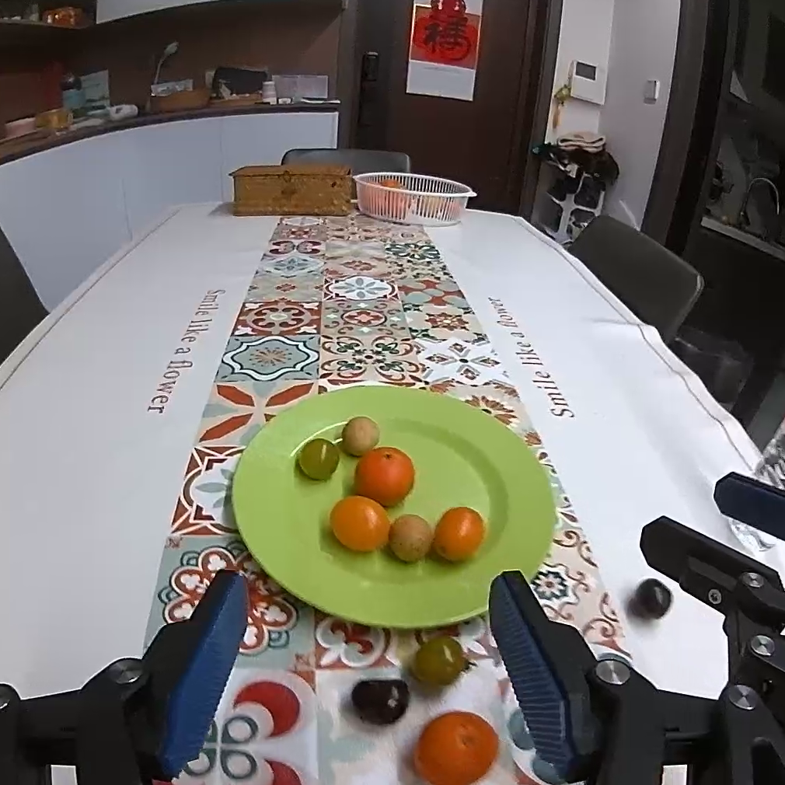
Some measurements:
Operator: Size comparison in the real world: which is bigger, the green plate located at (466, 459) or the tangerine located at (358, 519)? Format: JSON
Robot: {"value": "green plate"}
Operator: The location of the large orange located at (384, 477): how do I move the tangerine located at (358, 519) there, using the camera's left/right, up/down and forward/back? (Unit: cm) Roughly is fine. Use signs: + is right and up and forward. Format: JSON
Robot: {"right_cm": 2, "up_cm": 2, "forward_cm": 3}
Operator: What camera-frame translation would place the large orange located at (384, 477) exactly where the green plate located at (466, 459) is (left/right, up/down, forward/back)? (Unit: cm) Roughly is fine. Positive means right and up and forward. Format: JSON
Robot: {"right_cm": 7, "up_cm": 1, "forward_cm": 5}
